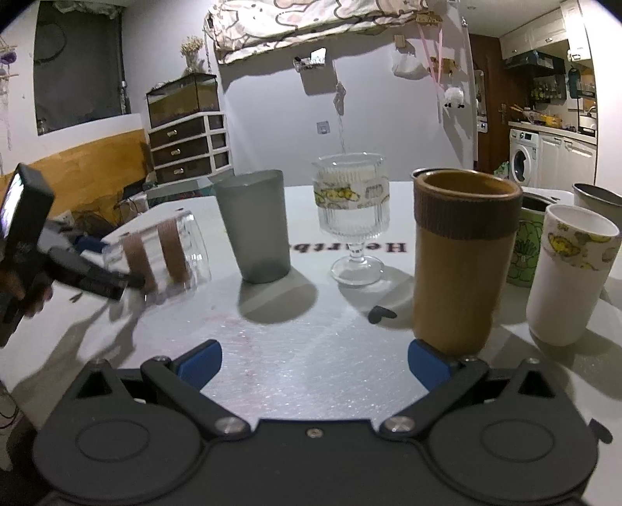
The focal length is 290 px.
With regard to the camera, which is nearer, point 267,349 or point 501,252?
point 501,252

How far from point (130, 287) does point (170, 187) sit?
3.299 feet

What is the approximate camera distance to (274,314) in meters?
0.26

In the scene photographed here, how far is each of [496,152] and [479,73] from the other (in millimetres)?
906

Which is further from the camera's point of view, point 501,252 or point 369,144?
point 369,144

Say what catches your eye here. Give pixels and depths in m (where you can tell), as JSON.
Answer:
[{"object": "white paper cup", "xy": [568, 272]}, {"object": "white table", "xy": [304, 351], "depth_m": 0.214}, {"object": "ribbed stemmed glass", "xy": [353, 217]}, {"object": "green cup", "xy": [526, 248], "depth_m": 0.223}, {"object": "mug", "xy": [160, 252], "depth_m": 0.273}, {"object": "grey tumbler", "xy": [254, 225], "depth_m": 0.274}]

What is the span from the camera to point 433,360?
10.2 cm

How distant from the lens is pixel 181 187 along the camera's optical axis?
1.07 m

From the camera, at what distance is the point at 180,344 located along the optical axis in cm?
23.3

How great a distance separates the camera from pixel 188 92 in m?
0.97

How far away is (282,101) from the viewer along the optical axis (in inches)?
43.26

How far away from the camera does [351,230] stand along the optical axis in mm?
255

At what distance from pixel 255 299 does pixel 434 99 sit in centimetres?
112.8

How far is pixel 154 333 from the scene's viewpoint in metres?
0.25

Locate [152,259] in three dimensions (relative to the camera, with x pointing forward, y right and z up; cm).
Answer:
(27.2, -17.4, 1.3)

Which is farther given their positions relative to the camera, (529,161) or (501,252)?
(529,161)

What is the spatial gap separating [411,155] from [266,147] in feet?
2.10

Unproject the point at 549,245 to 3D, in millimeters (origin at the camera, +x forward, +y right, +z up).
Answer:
(147, 155, 18)
